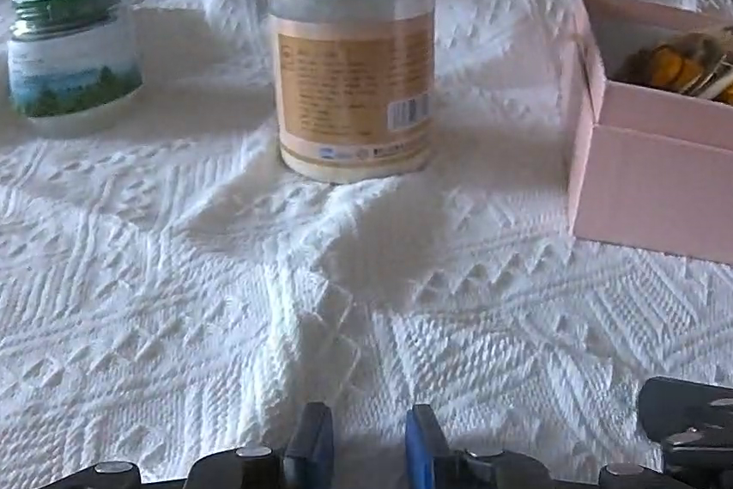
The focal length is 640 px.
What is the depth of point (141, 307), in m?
0.196
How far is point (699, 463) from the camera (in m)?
0.098
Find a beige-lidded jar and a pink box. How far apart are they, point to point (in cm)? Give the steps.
Beige-lidded jar: at (352, 8), depth ≈ 22.9 cm
Pink box: at (675, 174), depth ≈ 21.1 cm
Difference across the image ≈ 13.4 cm
Depth difference = 22.9 - 21.1 = 1.8 cm
Straight-line distance = sqrt(difference across the image^2 + depth difference^2) = sqrt(13.4^2 + 1.8^2) = 13.5 cm
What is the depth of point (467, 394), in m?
0.169
